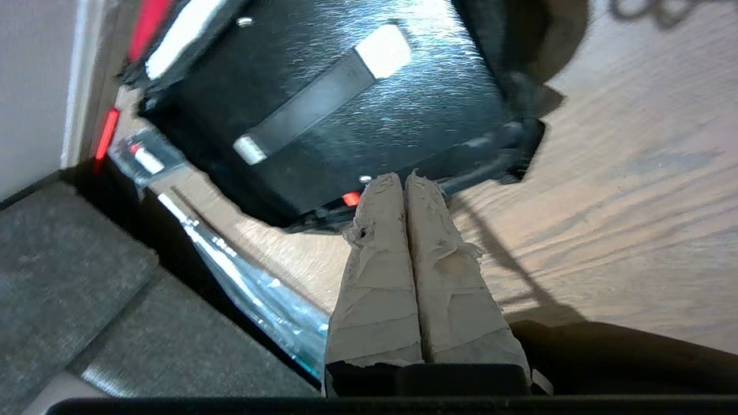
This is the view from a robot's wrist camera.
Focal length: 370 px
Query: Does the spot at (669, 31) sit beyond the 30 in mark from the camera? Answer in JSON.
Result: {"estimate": false}
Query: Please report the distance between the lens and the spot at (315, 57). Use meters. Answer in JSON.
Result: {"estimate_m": 0.264}
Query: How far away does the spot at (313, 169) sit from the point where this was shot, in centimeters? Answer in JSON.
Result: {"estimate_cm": 33.5}
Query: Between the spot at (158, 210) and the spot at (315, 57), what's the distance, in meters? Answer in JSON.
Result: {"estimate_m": 0.651}
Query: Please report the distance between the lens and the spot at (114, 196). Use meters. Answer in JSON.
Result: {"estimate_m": 0.744}
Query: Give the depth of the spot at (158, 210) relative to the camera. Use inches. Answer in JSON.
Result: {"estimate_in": 30.1}
